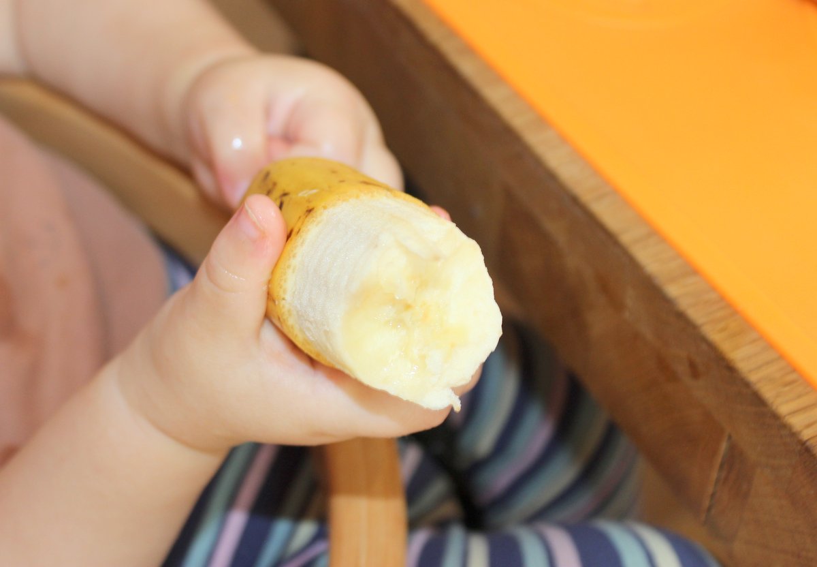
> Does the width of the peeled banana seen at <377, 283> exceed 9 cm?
nope
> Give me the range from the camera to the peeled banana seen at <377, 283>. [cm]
24.2 cm
